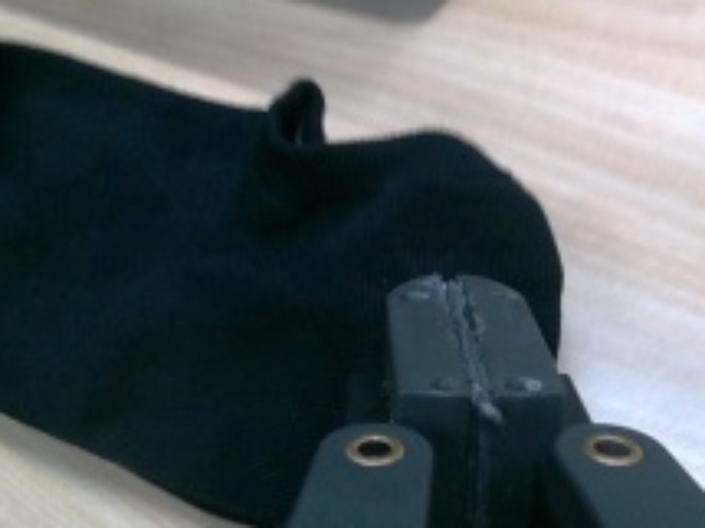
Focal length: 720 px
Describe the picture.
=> A robot gripper with closed jaws is over a dark sock-like piece of fabric lying on a light wood-grain surface.
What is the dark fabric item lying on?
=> Table
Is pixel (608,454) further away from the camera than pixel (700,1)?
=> no
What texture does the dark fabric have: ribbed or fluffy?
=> Ribbed
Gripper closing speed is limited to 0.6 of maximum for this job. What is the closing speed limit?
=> The closing speed is limited to 0.6 of maximum.
